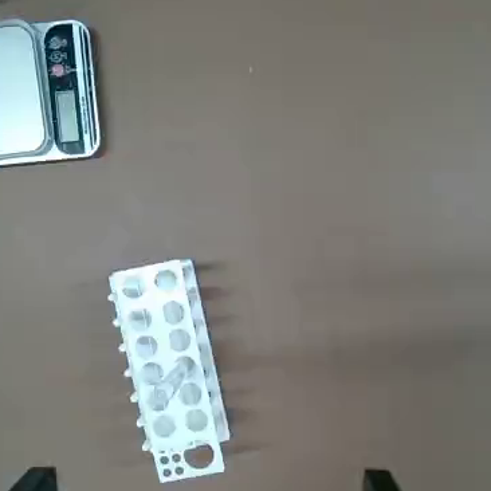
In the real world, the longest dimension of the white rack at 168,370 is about 225 millimeters.
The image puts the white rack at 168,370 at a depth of 530 millimeters.
